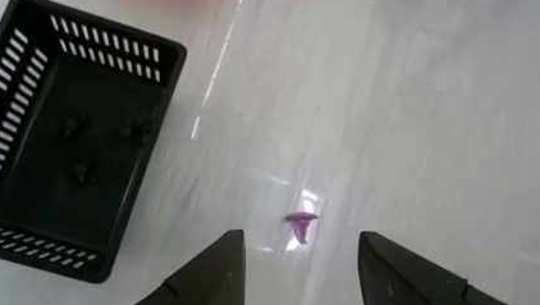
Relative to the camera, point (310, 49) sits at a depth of 13.5in.
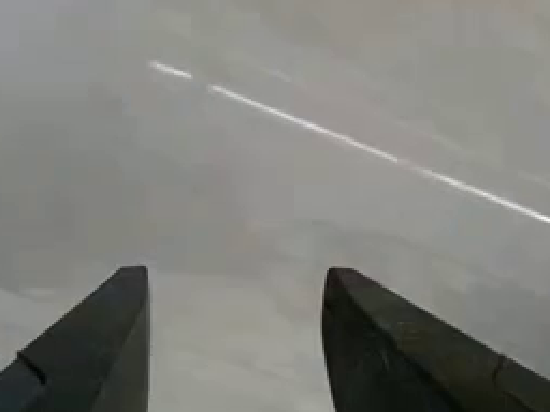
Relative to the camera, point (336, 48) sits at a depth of 9.1in.
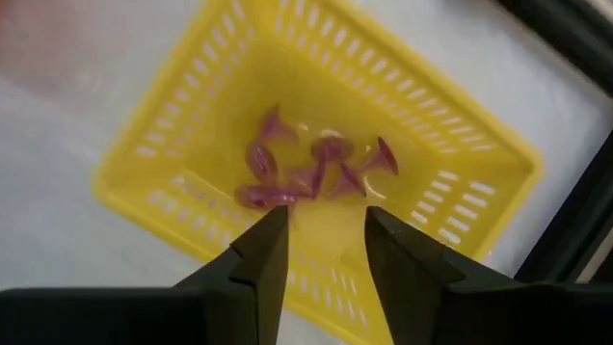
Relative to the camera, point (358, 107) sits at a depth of 6.9in.
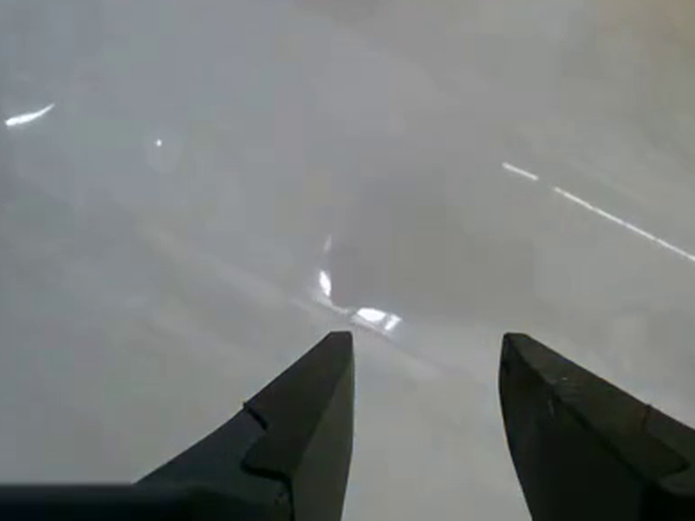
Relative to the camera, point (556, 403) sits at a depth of 3.1in.
